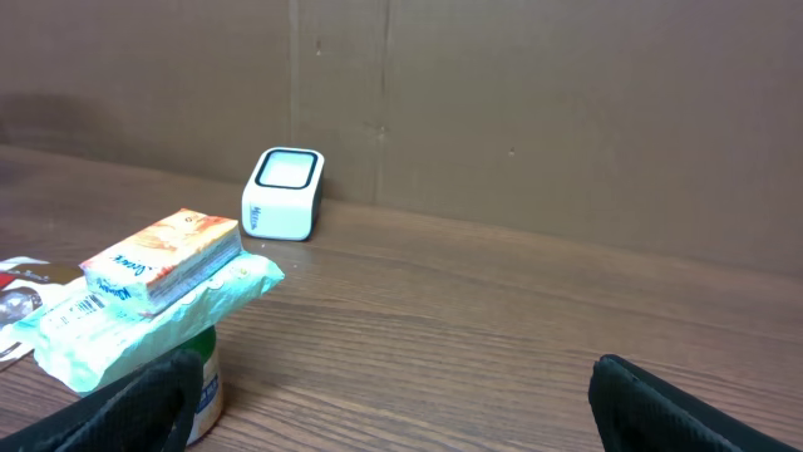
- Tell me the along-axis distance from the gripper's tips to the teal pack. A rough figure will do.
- 9cm
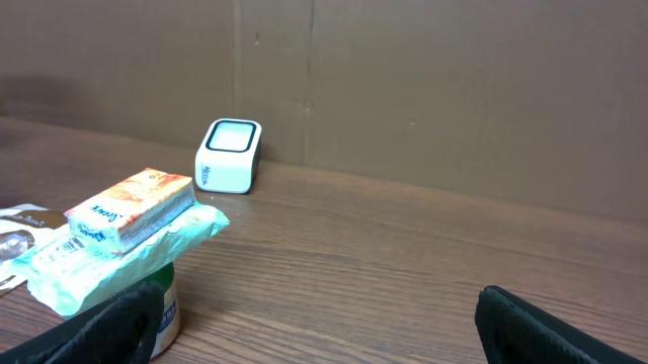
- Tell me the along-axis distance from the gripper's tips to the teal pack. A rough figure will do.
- 9cm
